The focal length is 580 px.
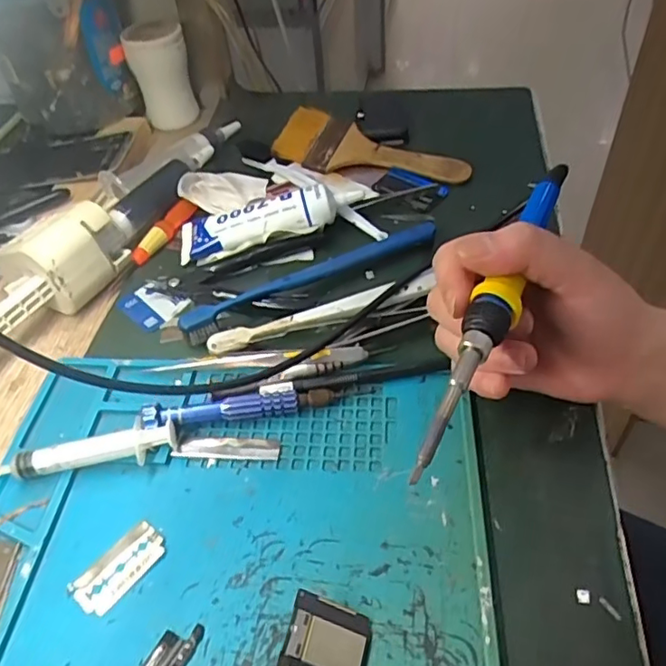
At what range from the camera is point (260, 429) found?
314 mm

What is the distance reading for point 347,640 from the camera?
0.235 metres

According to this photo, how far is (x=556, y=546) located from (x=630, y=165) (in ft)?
3.113

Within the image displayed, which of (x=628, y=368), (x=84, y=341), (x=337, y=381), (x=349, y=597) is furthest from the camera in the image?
(x=84, y=341)

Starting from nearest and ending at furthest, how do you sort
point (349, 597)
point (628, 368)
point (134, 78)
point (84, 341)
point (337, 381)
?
point (349, 597)
point (628, 368)
point (337, 381)
point (84, 341)
point (134, 78)

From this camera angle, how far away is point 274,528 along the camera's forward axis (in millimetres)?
276

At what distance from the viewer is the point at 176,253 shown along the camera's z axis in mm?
421

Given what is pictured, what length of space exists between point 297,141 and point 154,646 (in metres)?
0.377

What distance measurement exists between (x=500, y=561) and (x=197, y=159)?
0.363 m

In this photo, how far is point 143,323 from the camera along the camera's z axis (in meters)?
0.375

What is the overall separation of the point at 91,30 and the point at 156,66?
0.056 metres

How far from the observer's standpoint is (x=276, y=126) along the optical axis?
1.877ft

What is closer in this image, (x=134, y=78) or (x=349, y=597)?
(x=349, y=597)

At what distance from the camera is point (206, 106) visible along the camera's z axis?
58.1 cm

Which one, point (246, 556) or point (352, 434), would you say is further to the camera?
point (352, 434)

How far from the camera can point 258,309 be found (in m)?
0.374

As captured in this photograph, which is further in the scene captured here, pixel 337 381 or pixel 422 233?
pixel 422 233

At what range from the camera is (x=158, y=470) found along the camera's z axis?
0.301 metres

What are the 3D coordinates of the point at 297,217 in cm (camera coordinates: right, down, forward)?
(-2.5, -8.0, 40.3)

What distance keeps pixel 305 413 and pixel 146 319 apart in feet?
0.437

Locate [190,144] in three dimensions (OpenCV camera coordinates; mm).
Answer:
(-120, -158, 489)

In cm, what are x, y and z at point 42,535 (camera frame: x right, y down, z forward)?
(-13.8, 9.6, 27.8)
